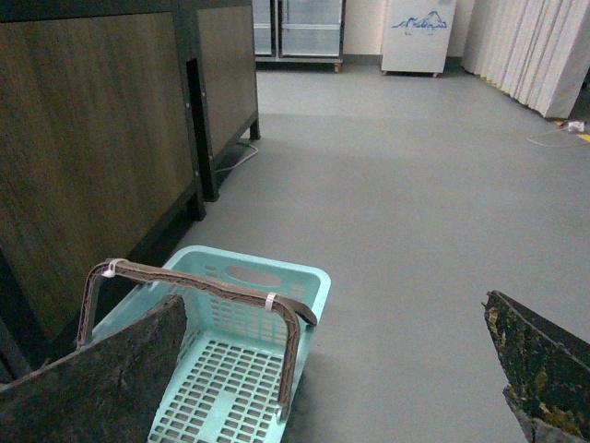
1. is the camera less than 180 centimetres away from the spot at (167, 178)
yes
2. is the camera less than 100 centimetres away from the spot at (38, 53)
yes
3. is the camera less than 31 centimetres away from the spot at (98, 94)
no
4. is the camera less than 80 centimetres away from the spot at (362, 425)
yes
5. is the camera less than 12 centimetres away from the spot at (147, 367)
yes
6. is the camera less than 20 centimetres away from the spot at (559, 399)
yes
